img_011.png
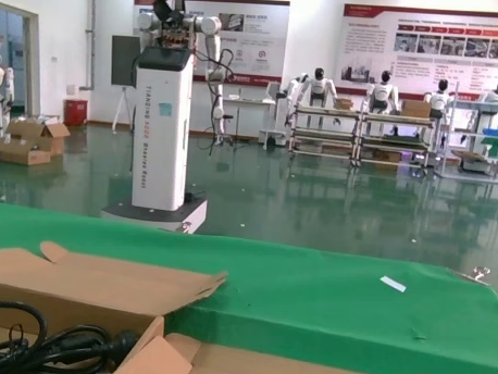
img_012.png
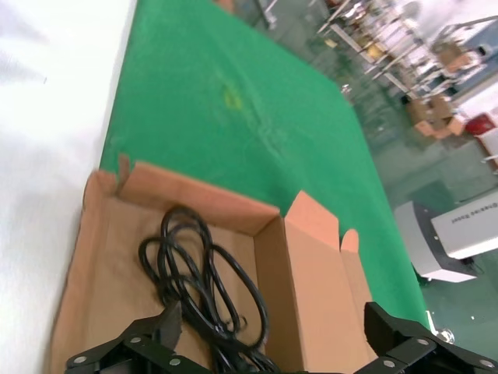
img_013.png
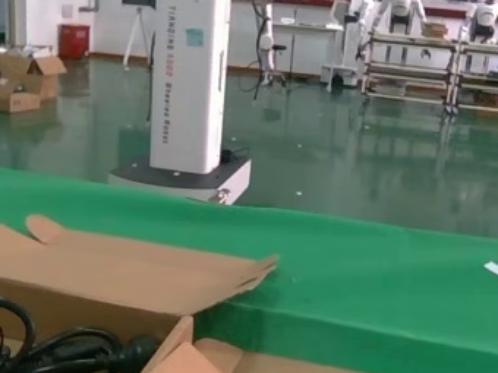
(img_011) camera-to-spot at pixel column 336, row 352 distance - 0.5 meters
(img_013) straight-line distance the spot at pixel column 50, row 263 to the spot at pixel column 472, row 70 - 6.0 meters
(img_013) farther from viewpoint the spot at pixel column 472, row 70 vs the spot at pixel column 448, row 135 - the spot at pixel column 472, row 70
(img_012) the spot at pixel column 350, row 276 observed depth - 0.5 meters
